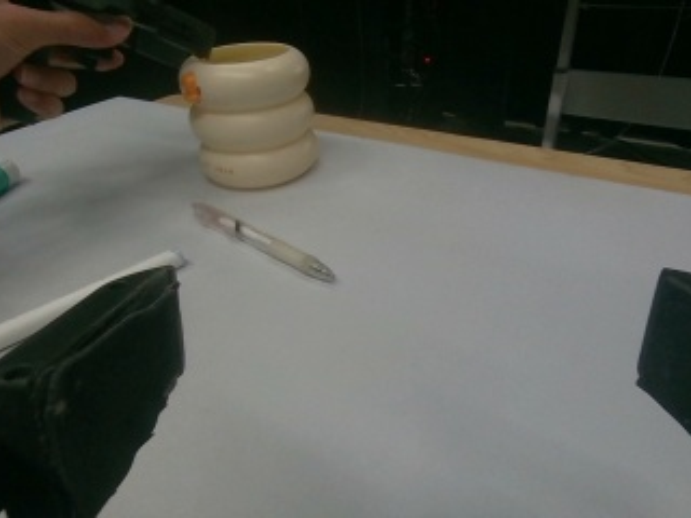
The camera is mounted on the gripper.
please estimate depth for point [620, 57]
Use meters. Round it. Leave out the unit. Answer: 1.52
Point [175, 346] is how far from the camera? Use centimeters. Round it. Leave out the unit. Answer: 8
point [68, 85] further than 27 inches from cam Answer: Nope.
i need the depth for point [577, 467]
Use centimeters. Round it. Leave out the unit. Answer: 18
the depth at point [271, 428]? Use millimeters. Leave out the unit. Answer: 203
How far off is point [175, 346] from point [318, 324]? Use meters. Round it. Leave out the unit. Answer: 0.17
